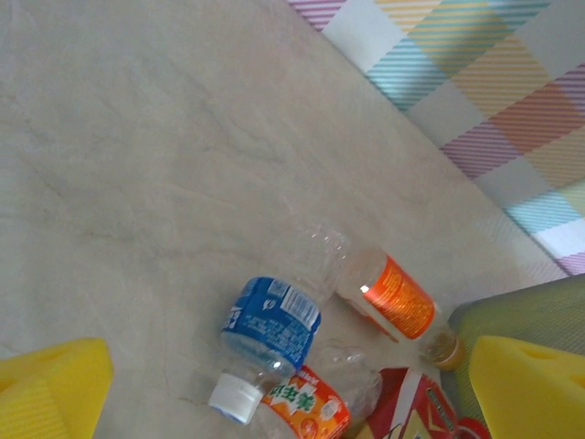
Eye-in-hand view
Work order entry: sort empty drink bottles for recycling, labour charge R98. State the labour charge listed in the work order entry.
The labour charge listed is R98.

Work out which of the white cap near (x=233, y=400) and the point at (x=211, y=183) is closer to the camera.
white cap near (x=233, y=400)

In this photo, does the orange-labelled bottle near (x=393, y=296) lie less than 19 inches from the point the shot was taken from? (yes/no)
yes

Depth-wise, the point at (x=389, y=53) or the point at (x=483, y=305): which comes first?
point at (x=483, y=305)

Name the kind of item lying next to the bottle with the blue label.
Other plastic bottles

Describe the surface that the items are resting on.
The items are on a pale, greyish-beige surface with a faint marbled look.

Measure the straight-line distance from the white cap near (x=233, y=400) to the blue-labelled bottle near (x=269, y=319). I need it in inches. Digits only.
2.1

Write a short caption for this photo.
Plastic bottles with colourful labels lie on a pale surface near a checked, striped cloth, seen between yellow gripper fingers.

